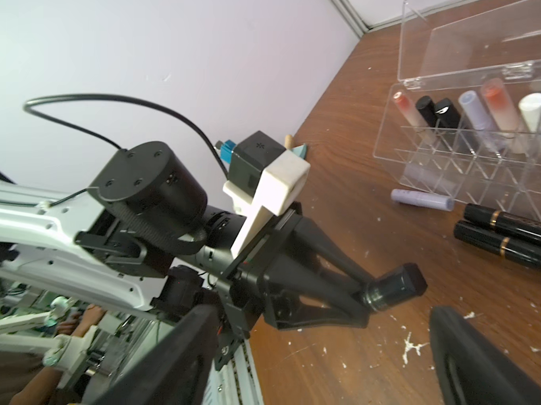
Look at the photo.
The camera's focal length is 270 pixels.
Lining my fingers up with the lilac tube @ 422,199 takes a sideways move of 14.1 cm to the right.
Along where the gripper points, the separation between its tips and the lilac tube @ 422,199 is 22.7 cm.
